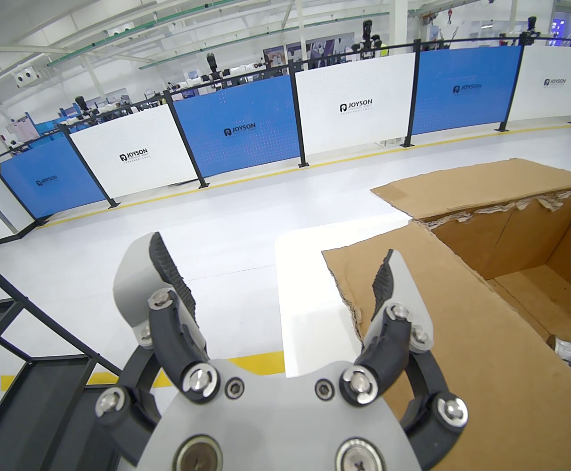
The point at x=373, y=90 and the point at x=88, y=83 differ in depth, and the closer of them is the point at x=373, y=90.
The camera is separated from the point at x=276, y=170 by 2.93 m.
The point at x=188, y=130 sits 2.56 m from the camera.
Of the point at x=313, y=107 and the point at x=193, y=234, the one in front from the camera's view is the point at x=193, y=234.
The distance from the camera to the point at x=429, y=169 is 2.23 m.
